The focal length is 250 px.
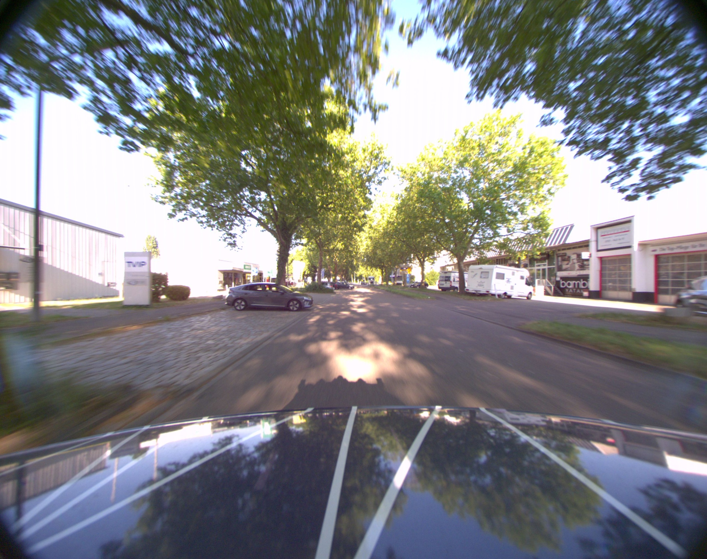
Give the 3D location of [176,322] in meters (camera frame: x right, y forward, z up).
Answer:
(-6.66, 9.24, -1.51)

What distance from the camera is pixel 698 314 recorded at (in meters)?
7.69

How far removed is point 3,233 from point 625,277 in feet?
153

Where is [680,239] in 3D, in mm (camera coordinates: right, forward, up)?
(24562, 18698, 3225)

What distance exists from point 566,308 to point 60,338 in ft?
66.8

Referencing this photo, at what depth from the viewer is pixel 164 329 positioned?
8295mm

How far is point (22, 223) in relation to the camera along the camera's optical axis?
1355 centimetres

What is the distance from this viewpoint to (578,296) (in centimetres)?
2552

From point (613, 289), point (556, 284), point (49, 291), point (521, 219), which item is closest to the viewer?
point (49, 291)

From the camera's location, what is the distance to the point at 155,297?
13638 mm

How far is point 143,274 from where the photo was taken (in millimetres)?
11606

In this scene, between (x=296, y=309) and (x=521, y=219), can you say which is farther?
(x=521, y=219)

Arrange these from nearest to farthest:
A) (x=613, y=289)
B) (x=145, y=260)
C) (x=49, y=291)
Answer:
(x=145, y=260) < (x=49, y=291) < (x=613, y=289)

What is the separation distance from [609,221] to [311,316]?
95.5 feet

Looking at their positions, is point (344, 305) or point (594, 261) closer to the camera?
point (344, 305)

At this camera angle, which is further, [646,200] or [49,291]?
[49,291]

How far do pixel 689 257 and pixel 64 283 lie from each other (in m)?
46.9

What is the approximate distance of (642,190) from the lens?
8.07m

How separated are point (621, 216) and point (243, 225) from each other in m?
32.0

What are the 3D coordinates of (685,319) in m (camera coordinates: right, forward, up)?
(9.64, 7.25, -1.08)

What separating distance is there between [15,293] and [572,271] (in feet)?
149

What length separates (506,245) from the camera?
80.7ft

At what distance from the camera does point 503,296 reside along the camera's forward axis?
20583 millimetres
